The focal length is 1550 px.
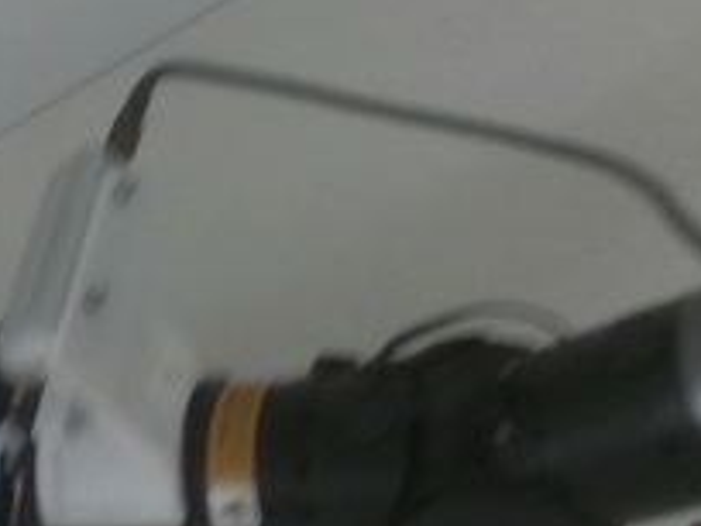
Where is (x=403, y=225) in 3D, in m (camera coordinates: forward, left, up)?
(0.722, -0.024, 0.017)

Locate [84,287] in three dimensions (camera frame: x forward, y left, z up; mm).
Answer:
(457, 79, -7)

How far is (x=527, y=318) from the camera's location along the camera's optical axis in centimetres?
68.5

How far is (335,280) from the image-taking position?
0.703m

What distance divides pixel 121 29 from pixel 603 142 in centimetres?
24.5

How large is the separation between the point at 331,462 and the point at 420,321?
0.752ft

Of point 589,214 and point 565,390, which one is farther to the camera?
point 589,214

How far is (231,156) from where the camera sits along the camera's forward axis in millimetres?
756

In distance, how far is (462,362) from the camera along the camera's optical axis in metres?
0.468

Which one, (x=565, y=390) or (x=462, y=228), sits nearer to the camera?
(x=565, y=390)

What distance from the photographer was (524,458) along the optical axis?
1.447 feet

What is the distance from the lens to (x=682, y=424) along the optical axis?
41.1cm

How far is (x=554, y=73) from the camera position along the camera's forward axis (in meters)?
0.777

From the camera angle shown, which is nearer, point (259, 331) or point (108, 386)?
point (108, 386)

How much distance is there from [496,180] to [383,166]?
5.3 cm

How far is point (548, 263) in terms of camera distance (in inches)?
27.70

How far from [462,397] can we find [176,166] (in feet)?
1.084

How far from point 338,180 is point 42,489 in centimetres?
30.2

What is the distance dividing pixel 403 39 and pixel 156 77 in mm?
135

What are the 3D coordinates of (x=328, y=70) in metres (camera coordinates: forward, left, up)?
(0.789, 0.011, 0.097)

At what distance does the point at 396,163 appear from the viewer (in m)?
0.746
